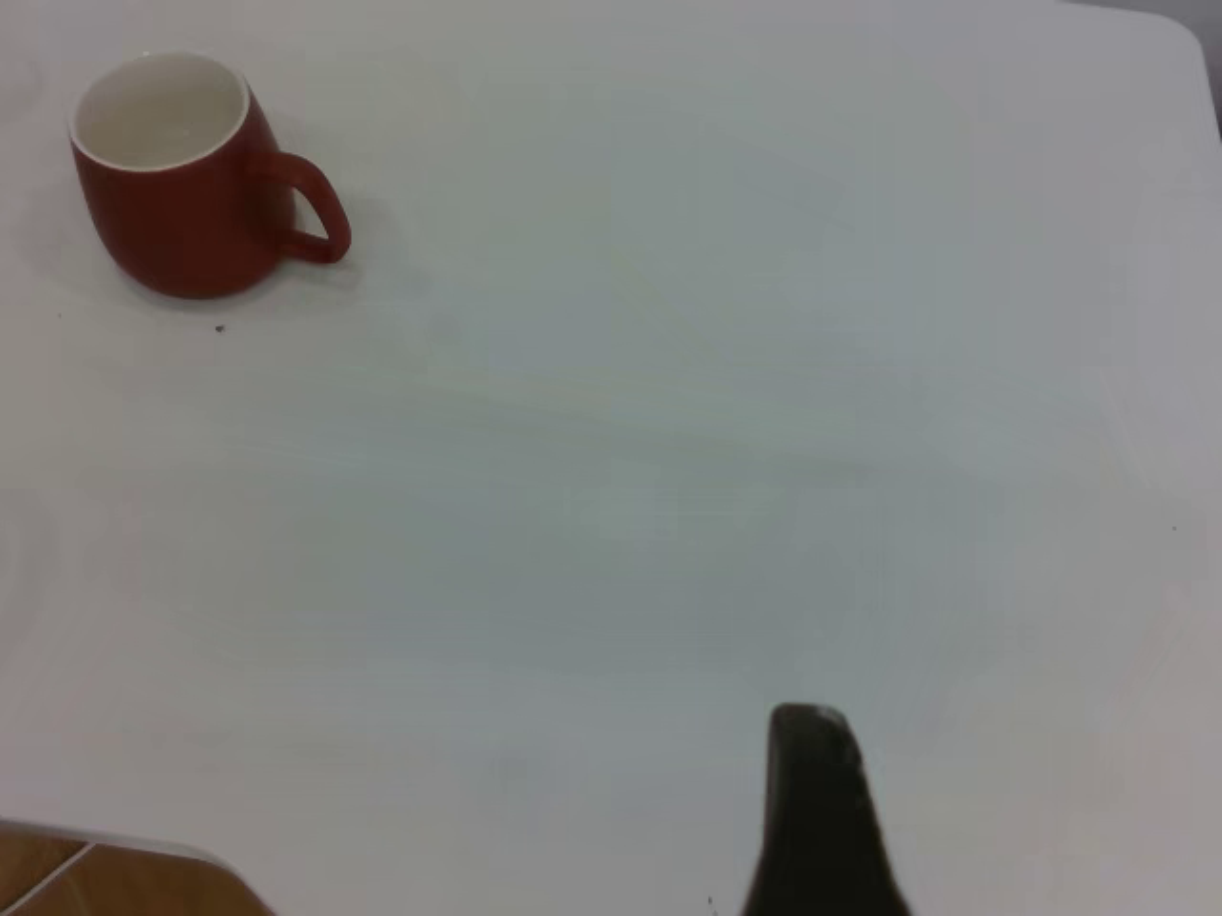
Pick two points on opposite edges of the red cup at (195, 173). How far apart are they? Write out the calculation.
Real size ≈ 9.0 cm
Edges: (88, 209), (278, 146)
Size in pixels = √((278 - 88)² + (209 - 146)²) = 200 px
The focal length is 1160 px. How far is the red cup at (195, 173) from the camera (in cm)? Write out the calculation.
Depth = focal length × real size / size in pixels = 1160 × 9.0 / 200 = 52.2 cm
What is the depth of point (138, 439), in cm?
54.5
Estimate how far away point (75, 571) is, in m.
0.51
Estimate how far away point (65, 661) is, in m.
0.49
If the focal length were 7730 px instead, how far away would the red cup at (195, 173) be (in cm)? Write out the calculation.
Depth = focal length × real size / size in pixels = 7730 × 9.0 / 200 = 347.9 cm
